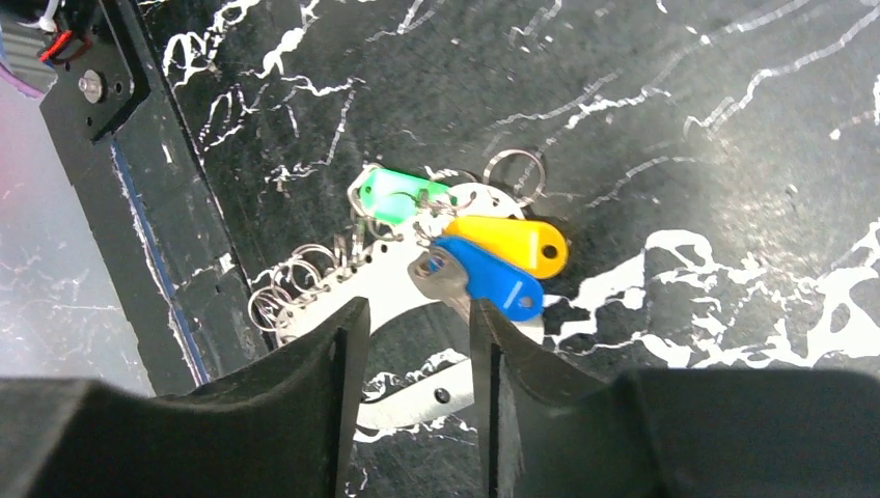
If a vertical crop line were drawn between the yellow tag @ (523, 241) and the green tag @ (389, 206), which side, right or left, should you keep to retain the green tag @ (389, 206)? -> Left.
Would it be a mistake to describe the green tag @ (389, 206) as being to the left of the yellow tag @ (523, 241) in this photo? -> No.
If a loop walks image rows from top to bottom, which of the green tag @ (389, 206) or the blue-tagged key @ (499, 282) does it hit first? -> The green tag.
